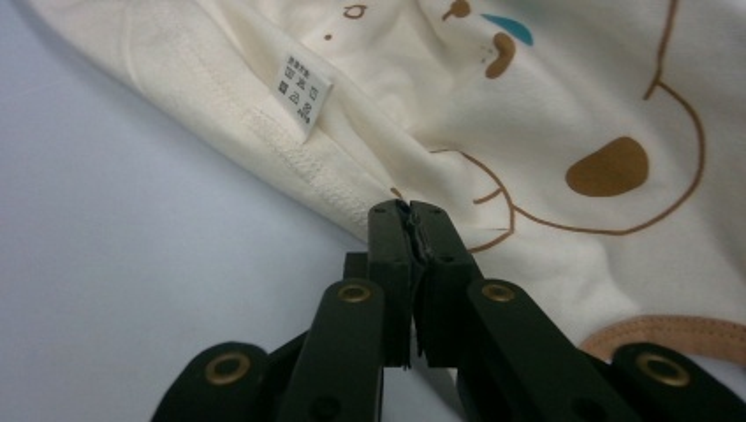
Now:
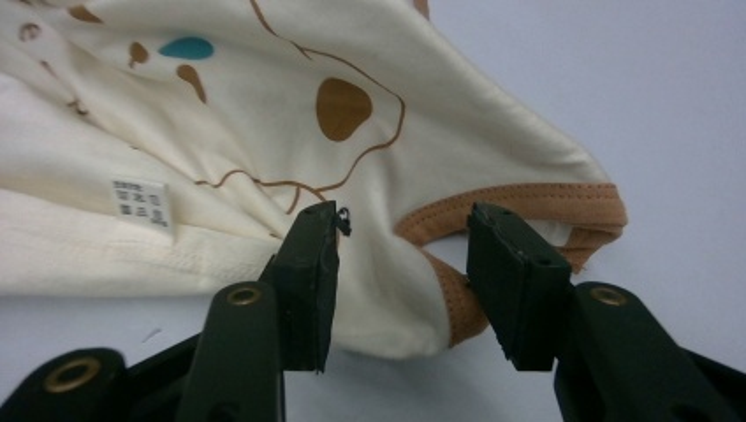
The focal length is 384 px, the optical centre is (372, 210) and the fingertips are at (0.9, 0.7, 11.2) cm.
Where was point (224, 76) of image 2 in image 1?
[532, 67]
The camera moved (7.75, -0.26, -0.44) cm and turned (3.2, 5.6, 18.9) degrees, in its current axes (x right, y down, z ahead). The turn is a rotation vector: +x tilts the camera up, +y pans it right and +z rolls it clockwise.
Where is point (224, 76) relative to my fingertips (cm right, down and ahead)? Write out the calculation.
Same point in image 1: (532, 67)
Lens distortion: small
Corrected for the turn = (532, 67) rotated by (-3.2, -5.6, -18.9) degrees = (439, 59)
Shift in x = 439 − 224 = 215 px
Pixels from centre = 439 − 372 = 67 px
Depth = (focal length × move right − pixels from centre × move ahead) / shift = (384 × 7.75 − 67 × (-0.44)) / 215 = (2976 − (-29.48)) / 215 = 3005.48 / 215 = 14.0 cm
Right of the camera = (x − centre x) × depth / focal length = (224 − 372) × 14.0 / 384 = -5.4 cm
Down from the camera = (y − centre y) × depth / focal length = (76 − 210) × 14.0 / 384 = -4.9 cm
From the fingertips = (right, down, depth) − fingertips = (-5.4, -4.9, 14.0) − (0.9, 0.7, 11.2) = (-6.3, -5.6, 2.8) cm
Would the fingertips close on that exact spot? no
